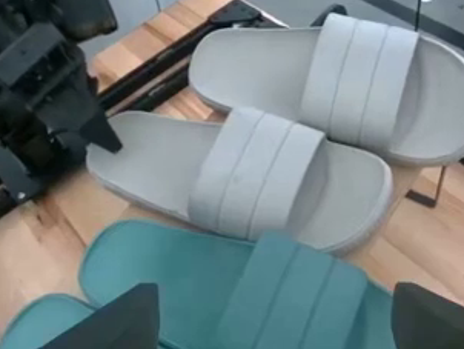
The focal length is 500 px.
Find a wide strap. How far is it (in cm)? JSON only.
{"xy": [265, 148], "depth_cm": 35.4}
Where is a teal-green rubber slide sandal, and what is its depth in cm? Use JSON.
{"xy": [275, 311], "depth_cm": 29.5}
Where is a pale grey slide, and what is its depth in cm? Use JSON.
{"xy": [354, 77], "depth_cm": 35.8}
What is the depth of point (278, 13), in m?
2.097
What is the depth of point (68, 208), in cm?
64.4
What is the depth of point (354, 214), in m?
0.347
